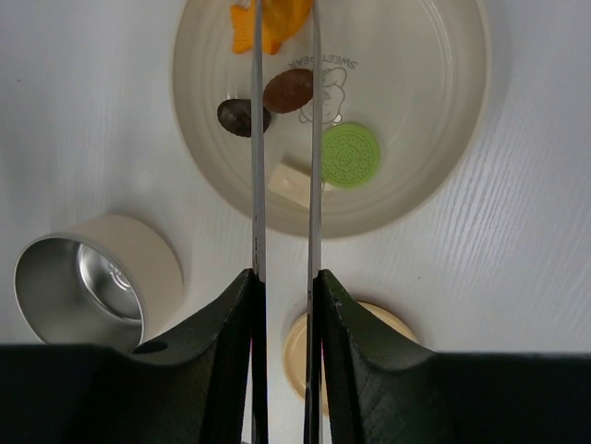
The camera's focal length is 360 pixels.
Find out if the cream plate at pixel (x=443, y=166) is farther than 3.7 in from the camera Yes.
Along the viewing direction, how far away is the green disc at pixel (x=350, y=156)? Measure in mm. 242
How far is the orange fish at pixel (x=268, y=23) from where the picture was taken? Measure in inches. 8.7
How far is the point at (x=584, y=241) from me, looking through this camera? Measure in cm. 23.5
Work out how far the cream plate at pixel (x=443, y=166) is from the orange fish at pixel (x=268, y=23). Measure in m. 0.140
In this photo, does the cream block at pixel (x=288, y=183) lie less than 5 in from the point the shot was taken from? No.
